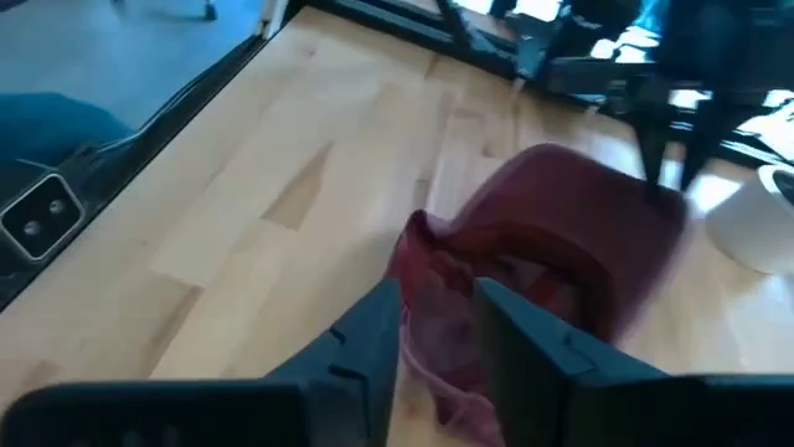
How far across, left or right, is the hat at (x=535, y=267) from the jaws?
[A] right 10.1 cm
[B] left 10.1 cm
[A]

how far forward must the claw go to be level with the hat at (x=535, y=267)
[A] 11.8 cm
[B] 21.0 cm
[B]

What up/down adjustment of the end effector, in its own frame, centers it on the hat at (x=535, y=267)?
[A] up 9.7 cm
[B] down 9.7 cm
[B]

